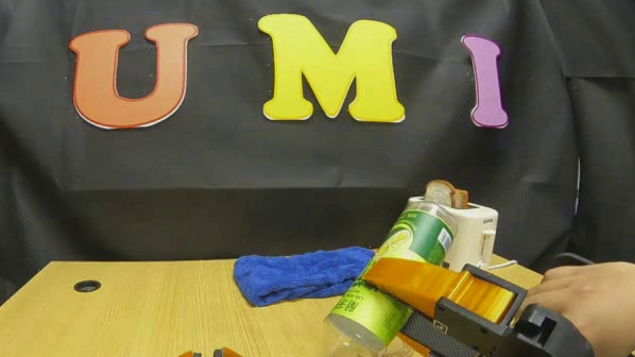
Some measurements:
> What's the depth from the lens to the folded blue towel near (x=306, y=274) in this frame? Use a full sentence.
Looking through the camera, the folded blue towel near (x=306, y=274) is about 59 centimeters away.
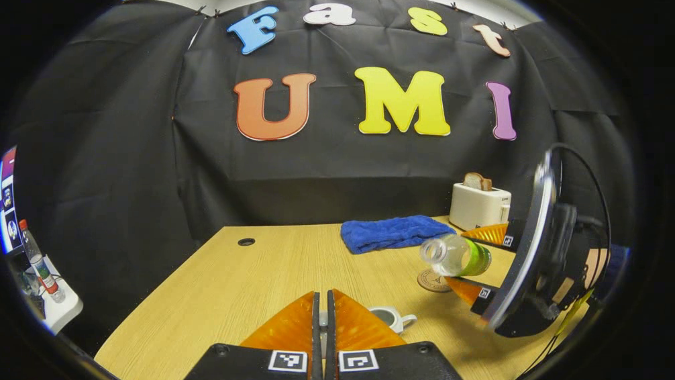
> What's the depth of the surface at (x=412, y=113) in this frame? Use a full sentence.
Looking through the camera, the surface at (x=412, y=113) is about 66 centimeters away.
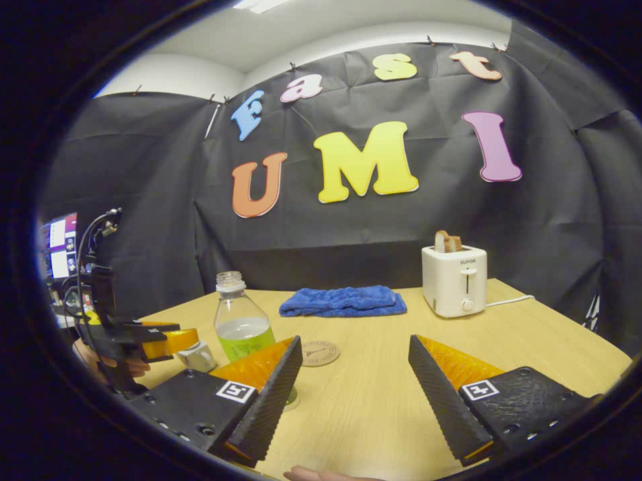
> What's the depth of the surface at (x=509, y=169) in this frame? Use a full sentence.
Looking through the camera, the surface at (x=509, y=169) is about 41 centimeters away.
